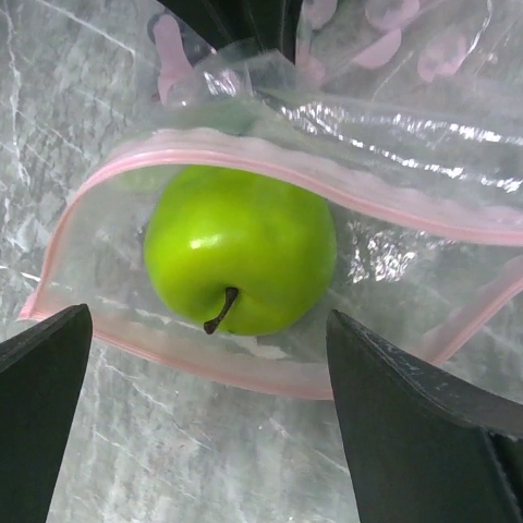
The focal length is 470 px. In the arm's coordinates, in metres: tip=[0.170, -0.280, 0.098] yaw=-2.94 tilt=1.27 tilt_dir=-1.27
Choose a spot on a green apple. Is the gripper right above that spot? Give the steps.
Green apple: pixel (241, 248)
Spot straight below the gripper: (271, 361)
Offset right in the image ≈ 0.007 m, after correcting for the viewing angle (in raw pixels, the point is left of the landing spot)
Offset up in the image ≈ 0.028 m
Image right, in the arm's axes = (cos(yaw), sin(yaw)) = (cos(-2.94), sin(-2.94)) = (-0.980, -0.200)
Image up, in the arm's axes = (-sin(yaw), cos(yaw)) = (0.200, -0.980)
Move = offset right × image right + offset up × image up = 0.007 × (-0.980, -0.200) + 0.028 × (0.200, -0.980) = (-0.001, -0.029) m
Goal = tip + move = (0.170, -0.280) + (-0.001, -0.029) = (0.169, -0.309) m
Distance to move = √((-0.001)² + (-0.029)²) = 0.029 m
Lined up (within 0.02 m)? 0.029 ≥ 0.02, so no
